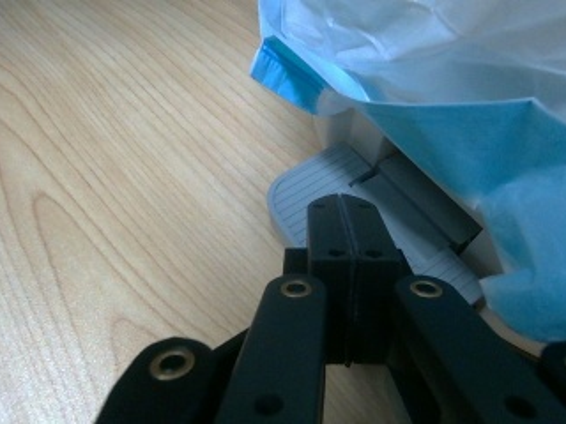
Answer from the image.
What is the direct line distance between the grey ribbed pedal located at (306, 188) and the spot at pixel (411, 304)?
0.054 m.
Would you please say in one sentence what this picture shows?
The picture shows a closed black gripper over a wood-grain surface, in front of a grey ribbed object and a blue and white crinkled bag or wrapper.
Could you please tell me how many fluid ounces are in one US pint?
16 US fluid ounces.
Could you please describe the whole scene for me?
A black gripper with its jaws closed reaches in from the bottom of the view, above a light wood-grain surface. Beyond it is a grey piece with a ribbed surface, partly covered by a crinkled blue and white bag or wrapper on the right.
Let me know the depth of the spot at pixel (481, 248).
0.091 m.
What's the distance to the spot at pixel (133, 200) from the camera position?
0.141 m.
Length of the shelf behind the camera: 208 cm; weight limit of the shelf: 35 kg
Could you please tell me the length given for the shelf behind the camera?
The shelf's length is given as 208 cm.
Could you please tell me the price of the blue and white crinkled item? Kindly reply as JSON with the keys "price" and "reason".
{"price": null, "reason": "The price can't be told from the photo."}
